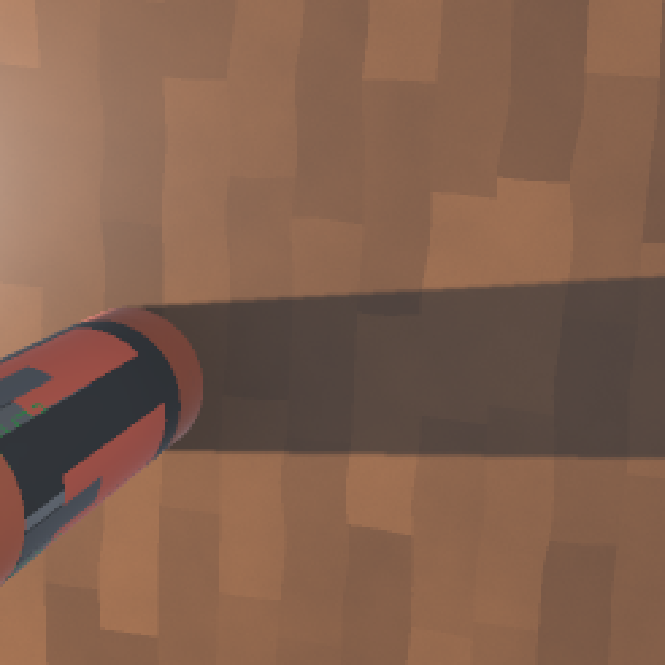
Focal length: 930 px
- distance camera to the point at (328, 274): 28.0 cm
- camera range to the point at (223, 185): 28.3 cm
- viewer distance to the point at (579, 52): 24.0 cm
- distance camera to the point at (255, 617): 32.1 cm
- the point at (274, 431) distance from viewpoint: 30.0 cm
